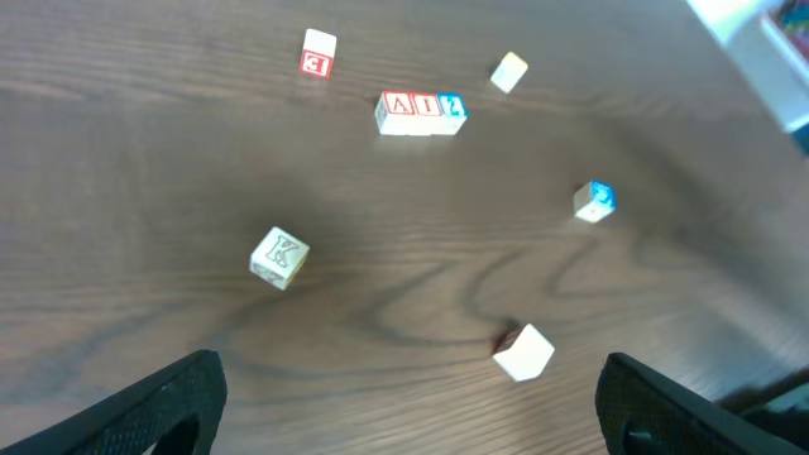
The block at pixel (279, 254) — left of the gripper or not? Yes
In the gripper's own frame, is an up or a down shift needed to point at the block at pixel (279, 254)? down
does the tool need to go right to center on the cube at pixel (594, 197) Yes
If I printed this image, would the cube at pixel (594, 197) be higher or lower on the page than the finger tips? Higher
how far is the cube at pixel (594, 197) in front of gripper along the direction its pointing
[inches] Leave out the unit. 13.3
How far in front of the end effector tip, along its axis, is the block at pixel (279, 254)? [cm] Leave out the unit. 18.4
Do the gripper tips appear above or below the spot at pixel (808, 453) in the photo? Above
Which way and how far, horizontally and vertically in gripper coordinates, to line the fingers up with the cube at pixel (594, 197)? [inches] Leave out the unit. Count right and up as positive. 7.9, -3.6
